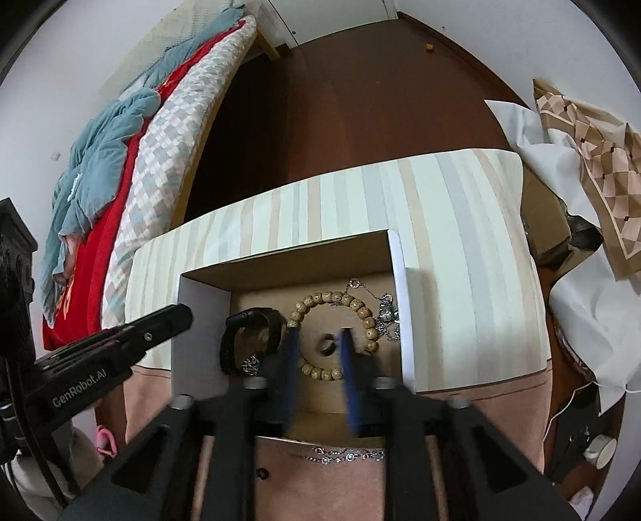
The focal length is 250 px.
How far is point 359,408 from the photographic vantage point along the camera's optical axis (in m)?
0.07

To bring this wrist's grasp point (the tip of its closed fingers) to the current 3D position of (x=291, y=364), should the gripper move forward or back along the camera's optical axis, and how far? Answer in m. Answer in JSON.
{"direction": "back", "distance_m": 0.036}

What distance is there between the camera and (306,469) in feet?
0.55

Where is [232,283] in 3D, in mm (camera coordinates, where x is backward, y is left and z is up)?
(-214, 78, -10)

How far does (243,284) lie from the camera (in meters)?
0.22

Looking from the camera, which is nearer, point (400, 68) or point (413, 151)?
point (413, 151)

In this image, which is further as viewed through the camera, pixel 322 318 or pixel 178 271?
pixel 178 271

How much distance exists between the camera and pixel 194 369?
183 mm

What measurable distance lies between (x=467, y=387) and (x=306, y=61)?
180.1 centimetres

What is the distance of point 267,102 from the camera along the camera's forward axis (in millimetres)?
1133

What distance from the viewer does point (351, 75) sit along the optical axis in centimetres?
95.6

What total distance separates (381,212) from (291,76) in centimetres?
151.5

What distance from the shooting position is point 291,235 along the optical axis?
0.24 metres

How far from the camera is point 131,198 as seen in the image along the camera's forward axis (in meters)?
0.42

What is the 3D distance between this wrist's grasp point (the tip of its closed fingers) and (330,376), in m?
0.07

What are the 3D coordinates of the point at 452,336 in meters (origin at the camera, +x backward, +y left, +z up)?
(-0.161, -0.100, -0.047)

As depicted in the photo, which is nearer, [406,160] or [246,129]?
[406,160]

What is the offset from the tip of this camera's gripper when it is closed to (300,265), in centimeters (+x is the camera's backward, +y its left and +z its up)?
(-4.9, 1.4, 4.1)

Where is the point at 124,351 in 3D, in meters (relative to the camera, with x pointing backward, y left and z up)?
(-0.091, 0.097, -0.039)

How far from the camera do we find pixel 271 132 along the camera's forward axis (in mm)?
1011

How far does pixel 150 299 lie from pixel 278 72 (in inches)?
65.86

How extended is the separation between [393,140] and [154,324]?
2.851 ft

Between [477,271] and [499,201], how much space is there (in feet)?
0.24

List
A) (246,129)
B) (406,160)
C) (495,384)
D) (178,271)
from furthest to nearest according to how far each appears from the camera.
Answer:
(246,129)
(178,271)
(406,160)
(495,384)

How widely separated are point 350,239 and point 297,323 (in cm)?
9.7

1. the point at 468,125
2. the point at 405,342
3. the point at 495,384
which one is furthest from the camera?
the point at 468,125

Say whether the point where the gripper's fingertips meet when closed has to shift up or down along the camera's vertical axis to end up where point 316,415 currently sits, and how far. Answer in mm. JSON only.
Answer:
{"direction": "down", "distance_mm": 78}
